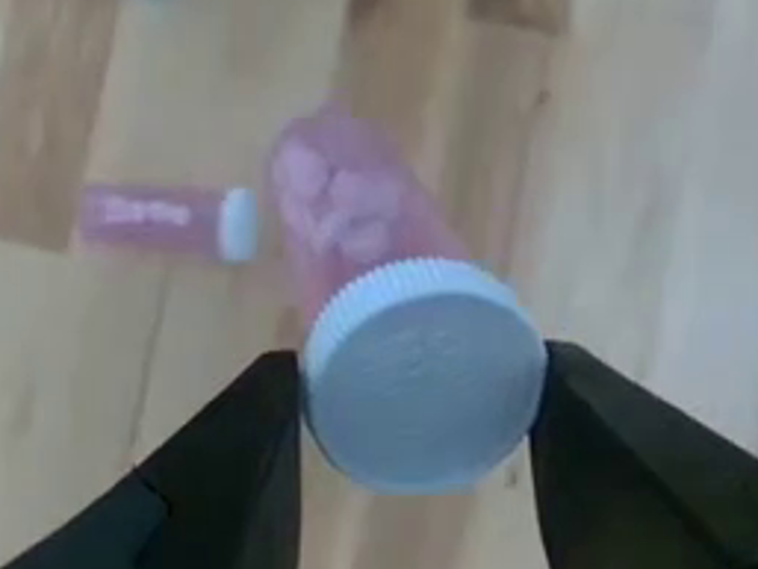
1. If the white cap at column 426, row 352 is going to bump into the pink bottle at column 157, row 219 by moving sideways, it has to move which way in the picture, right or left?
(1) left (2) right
1
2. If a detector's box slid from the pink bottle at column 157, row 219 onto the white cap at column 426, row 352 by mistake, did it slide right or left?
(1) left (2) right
2
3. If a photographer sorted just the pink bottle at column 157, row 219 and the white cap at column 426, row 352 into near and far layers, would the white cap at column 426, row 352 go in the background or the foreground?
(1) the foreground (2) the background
1
